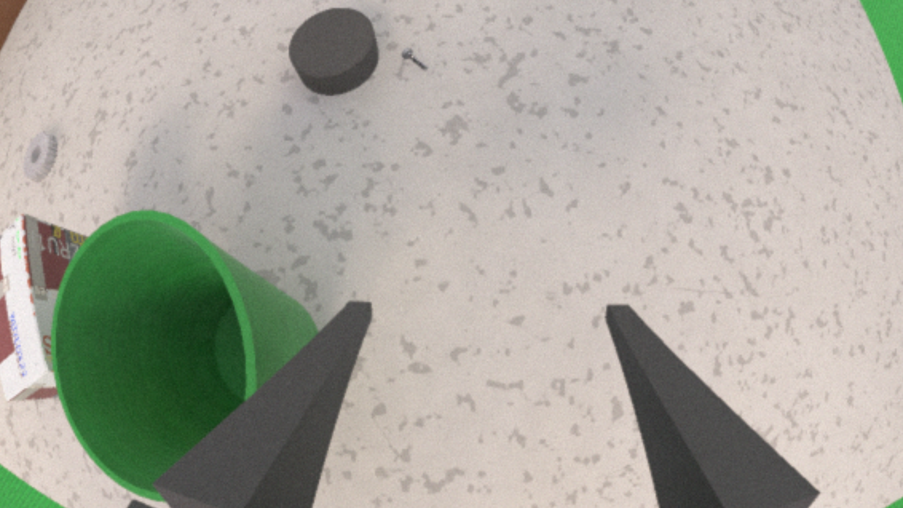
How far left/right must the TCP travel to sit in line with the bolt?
About 4.5 cm to the left, I think.

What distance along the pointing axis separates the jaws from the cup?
Around 0.7 cm forward.

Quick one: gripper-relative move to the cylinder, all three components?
The cylinder is 8.4 cm to the left, 8.1 cm up and 11.7 cm forward.

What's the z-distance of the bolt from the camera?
23.0 cm.

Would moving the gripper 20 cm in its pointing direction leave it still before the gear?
No

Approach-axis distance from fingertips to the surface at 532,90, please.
About 13.6 cm, forward only.

